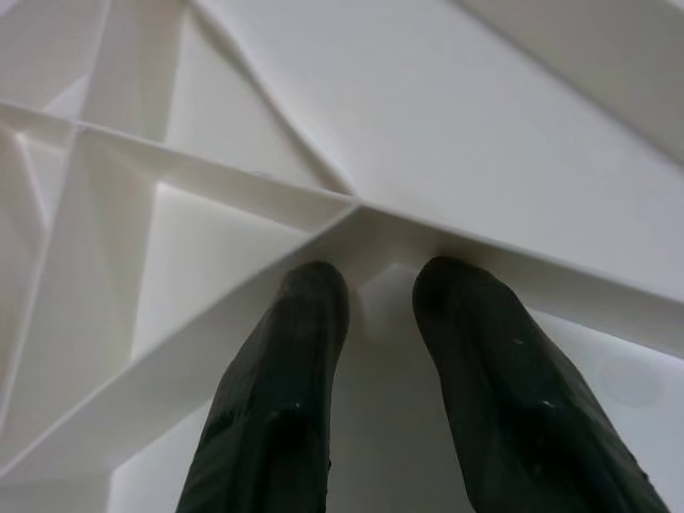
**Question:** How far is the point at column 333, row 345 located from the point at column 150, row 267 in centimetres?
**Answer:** 8.1

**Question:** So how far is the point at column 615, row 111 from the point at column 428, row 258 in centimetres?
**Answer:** 6.3

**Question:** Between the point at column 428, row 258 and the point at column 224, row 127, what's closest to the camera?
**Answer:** point at column 428, row 258

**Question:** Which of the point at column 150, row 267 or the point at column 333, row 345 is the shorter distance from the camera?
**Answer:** point at column 333, row 345

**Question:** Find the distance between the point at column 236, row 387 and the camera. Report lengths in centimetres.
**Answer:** 6.3

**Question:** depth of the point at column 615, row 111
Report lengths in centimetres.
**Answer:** 10.9

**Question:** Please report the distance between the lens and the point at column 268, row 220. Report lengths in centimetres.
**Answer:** 12.1

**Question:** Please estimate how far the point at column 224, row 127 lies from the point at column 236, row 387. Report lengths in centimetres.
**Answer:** 9.4

